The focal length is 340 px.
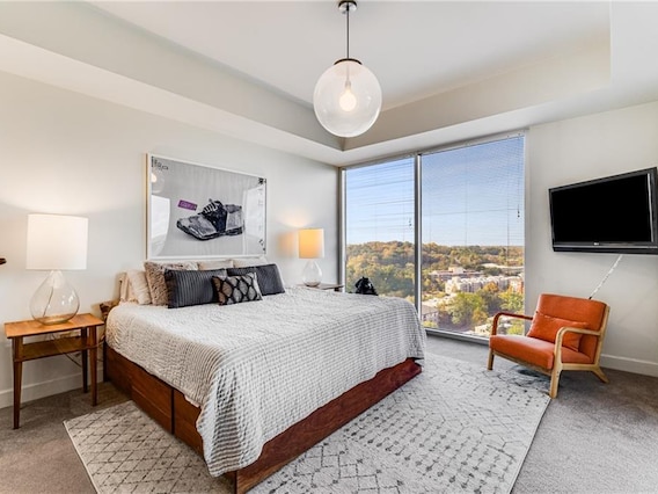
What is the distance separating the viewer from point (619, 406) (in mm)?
2556

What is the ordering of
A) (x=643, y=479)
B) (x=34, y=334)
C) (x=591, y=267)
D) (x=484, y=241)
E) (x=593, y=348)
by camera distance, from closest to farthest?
1. (x=643, y=479)
2. (x=34, y=334)
3. (x=593, y=348)
4. (x=591, y=267)
5. (x=484, y=241)

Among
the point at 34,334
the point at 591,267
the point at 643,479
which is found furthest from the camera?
the point at 591,267

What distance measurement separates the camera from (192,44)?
2909 mm

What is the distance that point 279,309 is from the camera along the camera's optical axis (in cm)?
289

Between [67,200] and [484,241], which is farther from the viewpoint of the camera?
[484,241]

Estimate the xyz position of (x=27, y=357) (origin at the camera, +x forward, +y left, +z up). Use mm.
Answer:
(2322, 2050, -752)

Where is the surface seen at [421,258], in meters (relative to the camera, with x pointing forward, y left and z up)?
(4.82, -1.31, -0.16)

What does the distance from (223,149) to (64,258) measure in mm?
2119

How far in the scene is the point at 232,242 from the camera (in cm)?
419

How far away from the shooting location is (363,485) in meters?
1.74

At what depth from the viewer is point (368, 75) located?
2.18 metres

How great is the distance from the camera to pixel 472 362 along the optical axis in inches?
139

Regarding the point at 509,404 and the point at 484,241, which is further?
the point at 484,241

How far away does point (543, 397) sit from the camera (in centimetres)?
270

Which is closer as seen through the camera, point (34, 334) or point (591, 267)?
point (34, 334)

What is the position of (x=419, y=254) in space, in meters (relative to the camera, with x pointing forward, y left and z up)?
(4.82, -1.30, -0.11)

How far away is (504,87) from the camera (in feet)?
11.1

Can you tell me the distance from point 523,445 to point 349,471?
1.10m

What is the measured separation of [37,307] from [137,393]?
974mm

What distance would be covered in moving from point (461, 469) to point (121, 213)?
11.2 feet

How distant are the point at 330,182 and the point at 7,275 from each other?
411 cm

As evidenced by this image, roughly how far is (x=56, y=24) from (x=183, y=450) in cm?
294
